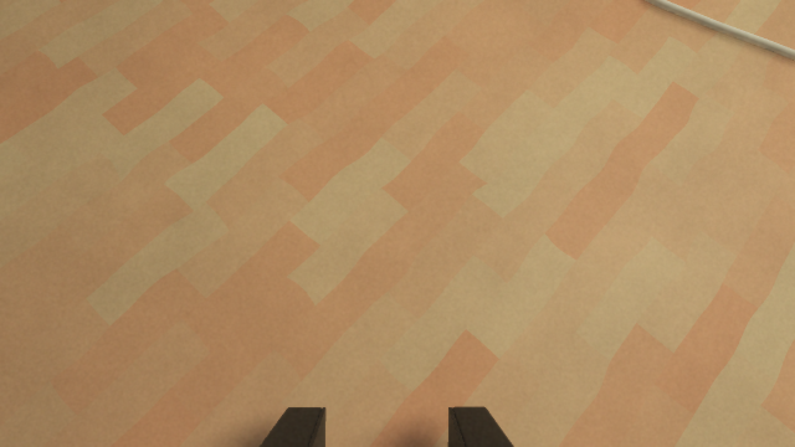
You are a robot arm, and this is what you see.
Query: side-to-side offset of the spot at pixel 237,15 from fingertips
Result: Left 2.4 in.
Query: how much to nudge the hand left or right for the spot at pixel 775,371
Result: Right 4.9 in.
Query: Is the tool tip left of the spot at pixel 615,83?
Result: Yes.
